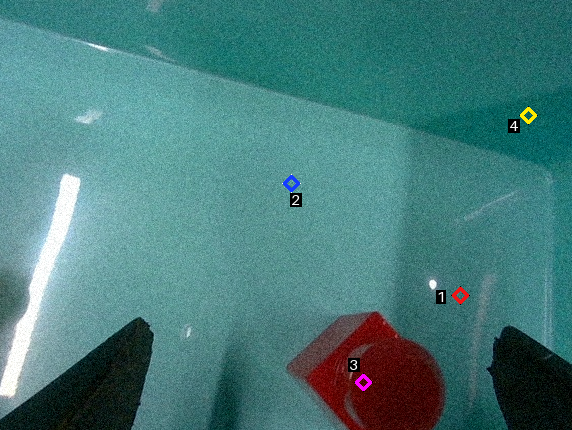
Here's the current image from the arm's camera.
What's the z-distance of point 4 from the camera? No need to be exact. ~17 centimeters
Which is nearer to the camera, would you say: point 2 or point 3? Point 3
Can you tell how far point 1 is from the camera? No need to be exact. ~17 centimeters
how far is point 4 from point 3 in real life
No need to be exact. ~14 centimeters
